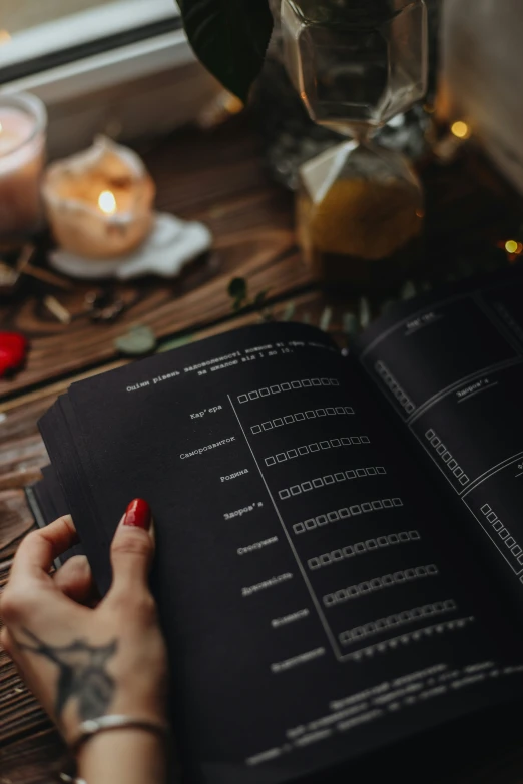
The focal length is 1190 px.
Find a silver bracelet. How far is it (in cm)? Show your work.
Location: (116, 725)
Edges: (78, 732), (166, 724)
Size in the image = √((166 − 78)² + (732 − 724)²) = 88 px
True size ≈ 5.8 cm
Distance = focal length × true size / size in the image = 1190 × 5.8 / 88 = 78.4 cm
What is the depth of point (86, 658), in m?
0.800
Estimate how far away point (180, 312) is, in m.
1.138
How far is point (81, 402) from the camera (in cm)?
93.6
